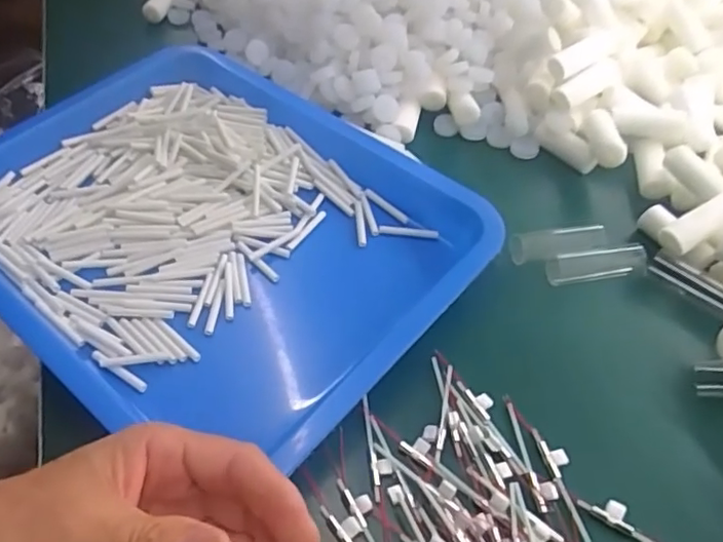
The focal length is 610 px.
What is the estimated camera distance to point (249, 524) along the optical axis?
0.742ft

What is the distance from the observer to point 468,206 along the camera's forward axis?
0.405 m

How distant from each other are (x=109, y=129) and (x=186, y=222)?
121mm

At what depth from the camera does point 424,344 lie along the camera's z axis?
1.211 feet

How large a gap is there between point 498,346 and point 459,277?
5.2 centimetres

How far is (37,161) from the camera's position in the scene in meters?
0.446

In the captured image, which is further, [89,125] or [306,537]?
[89,125]

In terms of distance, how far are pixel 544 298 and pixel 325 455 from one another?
0.177 metres

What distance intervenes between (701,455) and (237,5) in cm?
48.9

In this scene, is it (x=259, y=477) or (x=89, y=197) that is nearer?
(x=259, y=477)

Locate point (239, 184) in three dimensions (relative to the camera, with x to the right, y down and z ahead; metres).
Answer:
(-0.087, -0.062, 0.433)

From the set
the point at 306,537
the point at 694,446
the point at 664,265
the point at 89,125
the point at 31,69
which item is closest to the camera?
the point at 306,537

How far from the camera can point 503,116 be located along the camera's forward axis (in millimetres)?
496

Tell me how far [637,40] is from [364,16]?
0.810 feet

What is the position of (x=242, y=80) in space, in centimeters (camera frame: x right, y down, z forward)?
(-9.6, -15.3, 49.0)

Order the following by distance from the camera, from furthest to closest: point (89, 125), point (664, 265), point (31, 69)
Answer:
point (31, 69) → point (89, 125) → point (664, 265)

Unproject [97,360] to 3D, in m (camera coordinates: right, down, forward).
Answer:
(-0.151, 0.051, 0.343)

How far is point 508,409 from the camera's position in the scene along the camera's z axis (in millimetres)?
348

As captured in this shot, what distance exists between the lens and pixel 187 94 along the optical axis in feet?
1.602

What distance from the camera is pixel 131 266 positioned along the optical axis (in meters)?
0.391

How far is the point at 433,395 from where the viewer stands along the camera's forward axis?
35.0cm

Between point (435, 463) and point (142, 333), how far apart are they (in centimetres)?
18.5

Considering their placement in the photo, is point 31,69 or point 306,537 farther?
point 31,69
